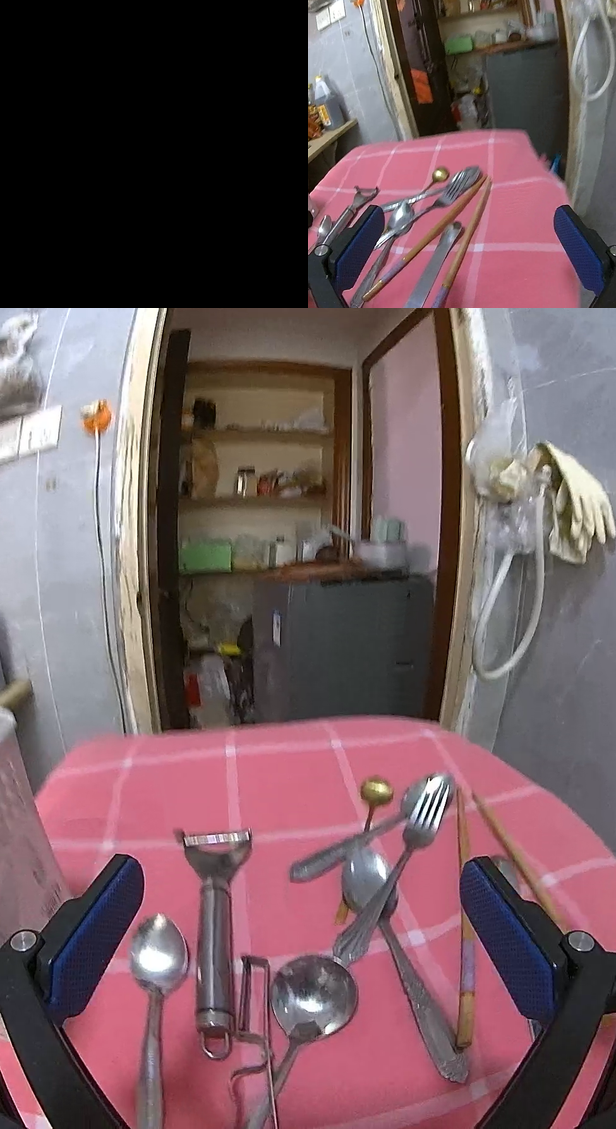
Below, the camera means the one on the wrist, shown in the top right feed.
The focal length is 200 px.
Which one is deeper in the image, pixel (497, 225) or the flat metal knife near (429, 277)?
Measured from the camera, the farther of the flat metal knife near (429, 277) and pixel (497, 225) is pixel (497, 225).

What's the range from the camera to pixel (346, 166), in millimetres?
Pixel (346, 166) is at a depth of 423 mm.

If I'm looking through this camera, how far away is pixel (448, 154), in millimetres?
In camera coordinates, pixel (448, 154) has a depth of 365 mm.

